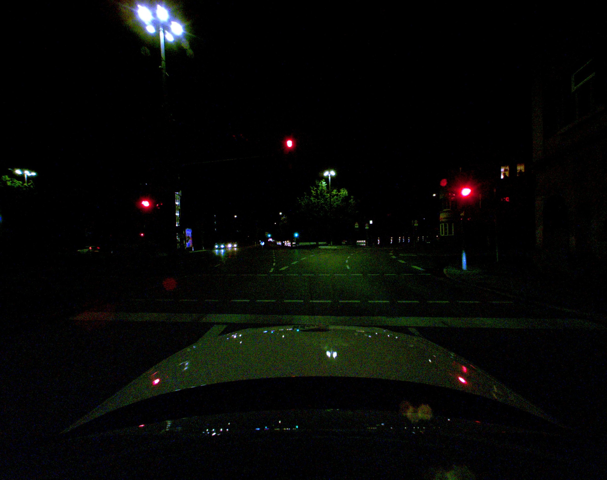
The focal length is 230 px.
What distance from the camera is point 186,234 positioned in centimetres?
4079

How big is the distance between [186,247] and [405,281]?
136ft

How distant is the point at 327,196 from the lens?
1618 inches

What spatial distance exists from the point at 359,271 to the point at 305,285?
12.3 ft

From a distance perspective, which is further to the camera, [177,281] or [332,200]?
[332,200]

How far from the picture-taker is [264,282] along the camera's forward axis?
8.21 m

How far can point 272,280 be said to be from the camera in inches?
337

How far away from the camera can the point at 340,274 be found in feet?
31.7

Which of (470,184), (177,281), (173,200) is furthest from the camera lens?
(173,200)

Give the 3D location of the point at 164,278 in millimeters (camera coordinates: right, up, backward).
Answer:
(-5940, -1642, -9413)

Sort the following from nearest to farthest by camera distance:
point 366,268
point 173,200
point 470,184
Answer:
point 366,268 < point 470,184 < point 173,200

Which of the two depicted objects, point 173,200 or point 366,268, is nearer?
point 366,268

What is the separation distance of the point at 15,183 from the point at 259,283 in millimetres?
43122

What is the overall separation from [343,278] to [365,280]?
3.02 feet

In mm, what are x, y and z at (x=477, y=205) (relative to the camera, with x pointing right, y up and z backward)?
(6825, 1308, -9126)

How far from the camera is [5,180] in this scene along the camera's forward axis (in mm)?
29112

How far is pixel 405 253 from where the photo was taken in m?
19.9

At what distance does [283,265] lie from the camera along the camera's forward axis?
13.9m

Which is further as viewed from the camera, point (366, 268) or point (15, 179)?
point (15, 179)

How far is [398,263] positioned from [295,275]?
6753 millimetres

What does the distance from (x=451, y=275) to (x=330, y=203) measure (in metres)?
30.2

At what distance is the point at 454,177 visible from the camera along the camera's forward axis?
966 cm

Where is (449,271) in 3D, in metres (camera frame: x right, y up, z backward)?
(5.94, -1.36, -9.55)
